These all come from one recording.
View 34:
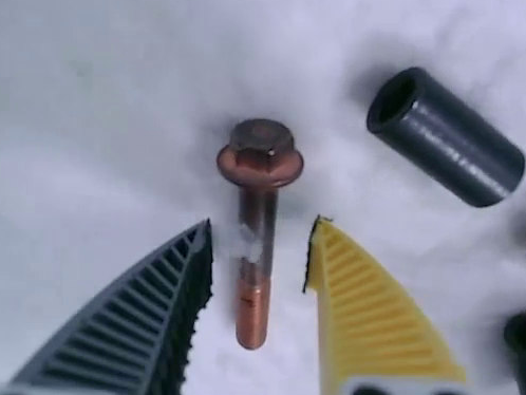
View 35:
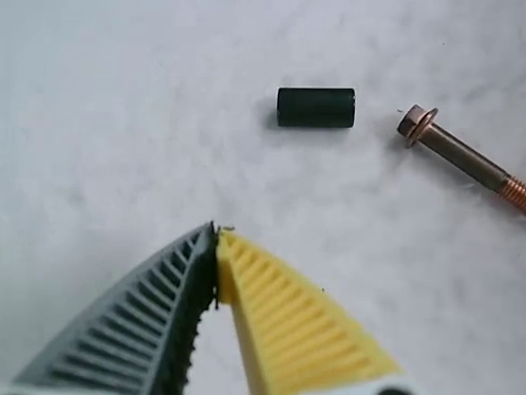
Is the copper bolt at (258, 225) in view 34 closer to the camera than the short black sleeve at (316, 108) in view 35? yes
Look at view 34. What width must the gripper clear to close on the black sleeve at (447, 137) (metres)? around 0.016m
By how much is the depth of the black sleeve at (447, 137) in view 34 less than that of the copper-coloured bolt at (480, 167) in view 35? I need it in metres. 0.087m
